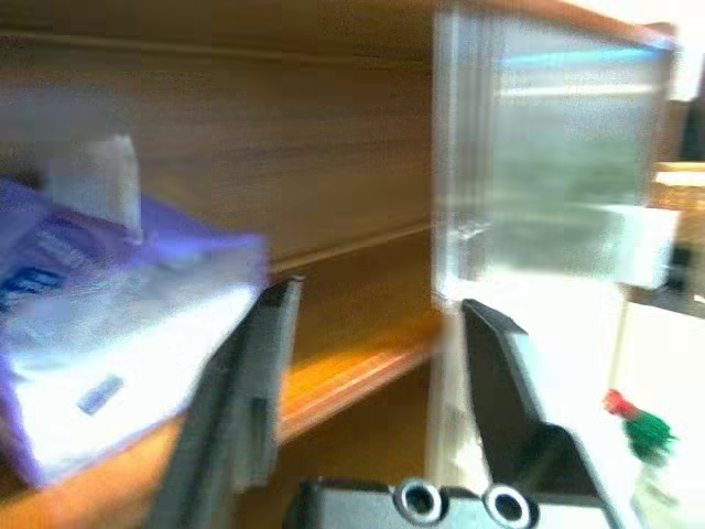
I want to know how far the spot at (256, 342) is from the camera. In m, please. 0.080 m.
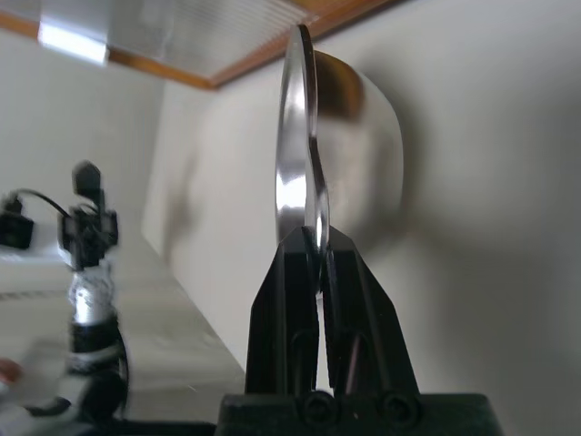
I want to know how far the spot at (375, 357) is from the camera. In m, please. 0.067 m.
